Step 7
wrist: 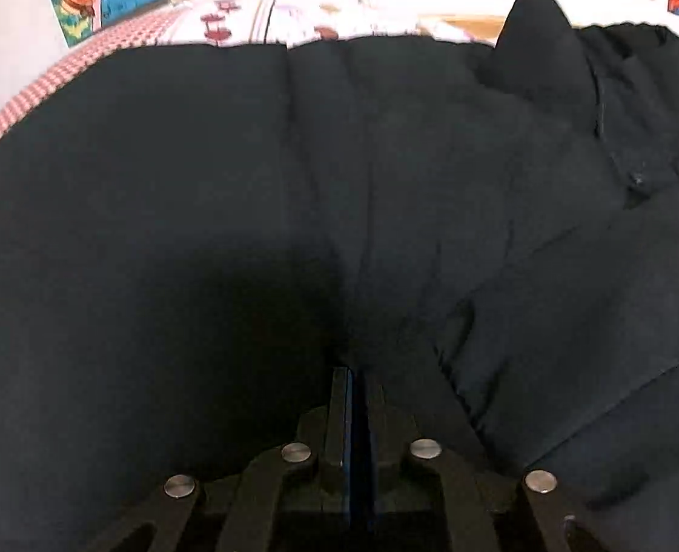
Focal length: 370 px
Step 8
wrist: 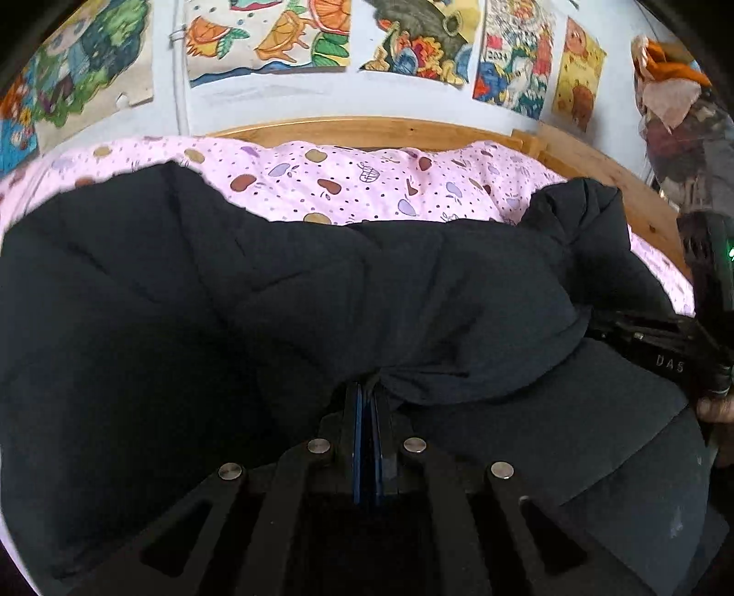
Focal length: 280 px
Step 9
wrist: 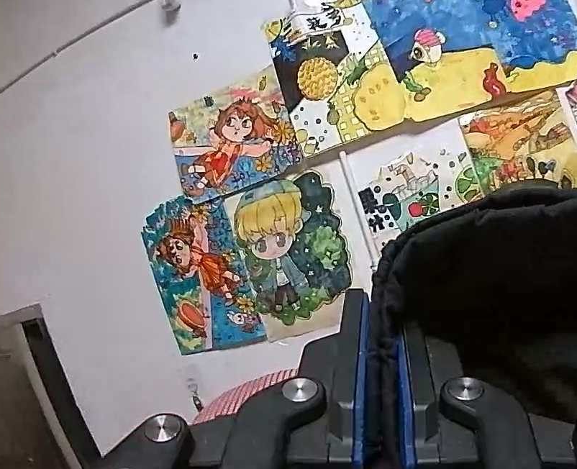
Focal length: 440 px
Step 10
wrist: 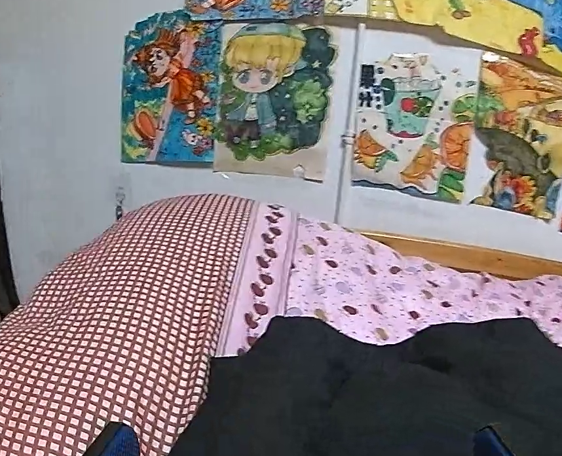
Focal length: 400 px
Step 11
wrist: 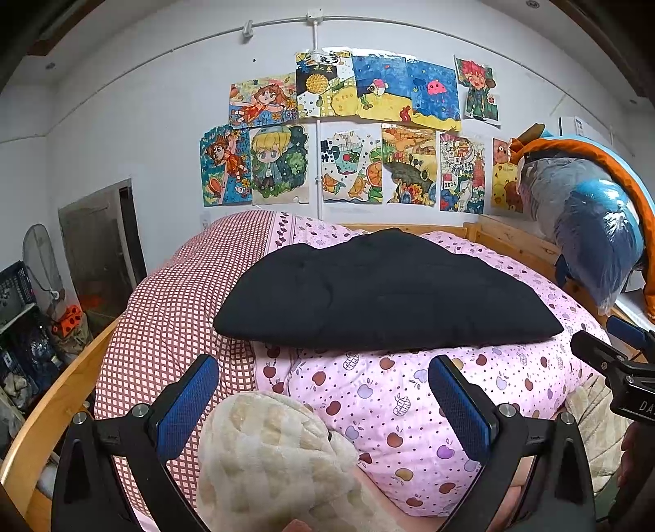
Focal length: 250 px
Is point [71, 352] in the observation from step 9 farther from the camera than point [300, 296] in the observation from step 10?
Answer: Yes.
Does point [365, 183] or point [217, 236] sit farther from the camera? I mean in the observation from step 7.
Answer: Point [365, 183].
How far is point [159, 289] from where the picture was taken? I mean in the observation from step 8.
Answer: 10.5 cm.
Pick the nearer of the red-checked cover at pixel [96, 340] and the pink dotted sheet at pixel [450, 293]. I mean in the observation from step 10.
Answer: The red-checked cover.
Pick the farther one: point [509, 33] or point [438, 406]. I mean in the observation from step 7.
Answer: Point [509, 33].
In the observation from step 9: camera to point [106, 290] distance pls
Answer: 115.1 cm.
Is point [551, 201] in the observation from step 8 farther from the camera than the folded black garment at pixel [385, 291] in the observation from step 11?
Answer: No.
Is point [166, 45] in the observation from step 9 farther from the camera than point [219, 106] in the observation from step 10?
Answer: Yes.
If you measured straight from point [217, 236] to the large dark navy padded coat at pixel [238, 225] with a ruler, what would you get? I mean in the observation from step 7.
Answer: 0.8 cm.
